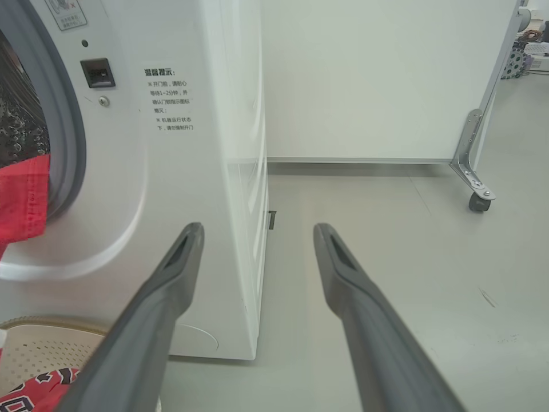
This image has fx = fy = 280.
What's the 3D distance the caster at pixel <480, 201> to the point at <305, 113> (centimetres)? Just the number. 52.7
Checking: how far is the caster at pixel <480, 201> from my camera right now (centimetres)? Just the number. 78.1
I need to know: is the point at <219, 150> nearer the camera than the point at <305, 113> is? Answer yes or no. Yes.
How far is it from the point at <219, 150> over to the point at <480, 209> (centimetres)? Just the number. 82.4
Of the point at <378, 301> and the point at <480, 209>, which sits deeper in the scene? point at <480, 209>
